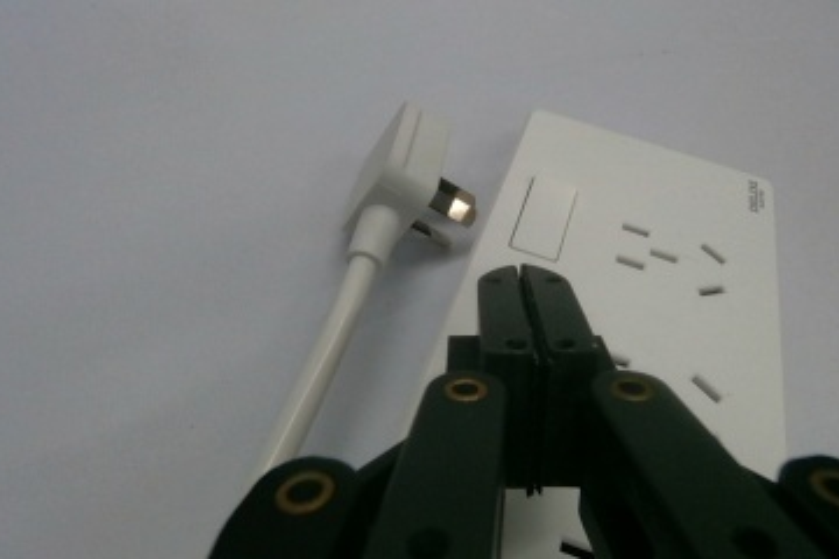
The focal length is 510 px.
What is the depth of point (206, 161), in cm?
17.6
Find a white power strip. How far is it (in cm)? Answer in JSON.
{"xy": [621, 215], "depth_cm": 15.0}
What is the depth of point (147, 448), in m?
0.123
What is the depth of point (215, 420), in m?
0.128
